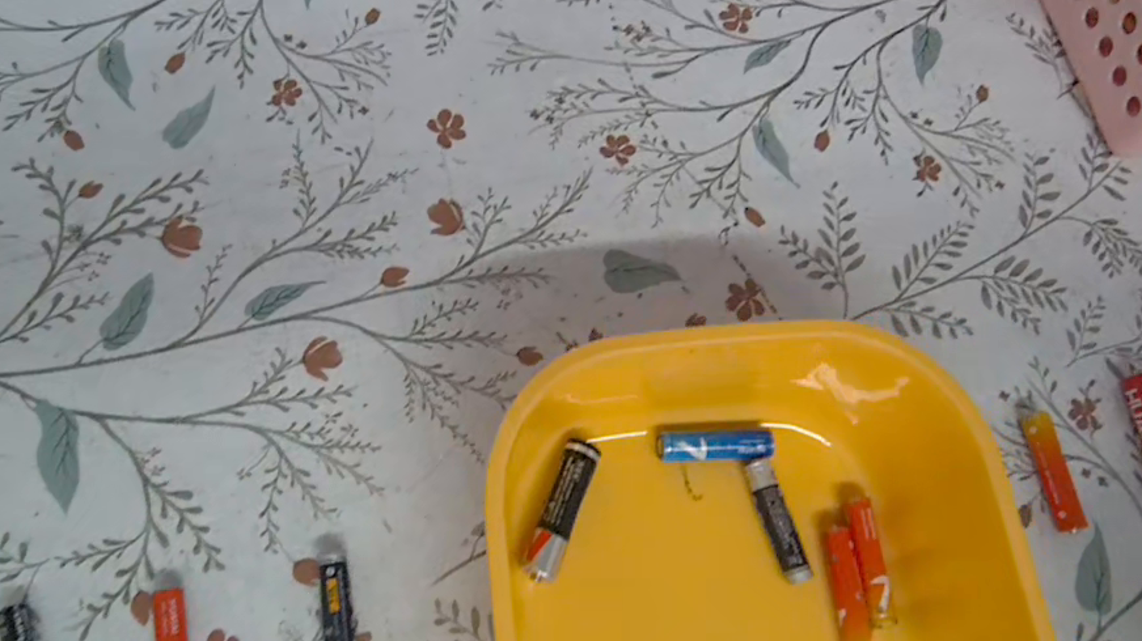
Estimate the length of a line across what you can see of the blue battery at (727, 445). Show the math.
True span ≈ 4.3 cm
Edge pixels: (658, 445), (773, 445)
Apparent span = 773 - 658 = 115 px
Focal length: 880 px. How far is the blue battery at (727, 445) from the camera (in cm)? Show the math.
Depth = focal length * true span / apparent span = 880 * 4.3 / 115 = 32.9 cm
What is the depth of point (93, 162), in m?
0.354
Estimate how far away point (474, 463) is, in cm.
32.7
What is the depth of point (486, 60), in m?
0.384
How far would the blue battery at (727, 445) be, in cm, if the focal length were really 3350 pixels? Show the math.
Depth = focal length * true span / apparent span = 3350 * 4.3 / 115 = 125.3 cm
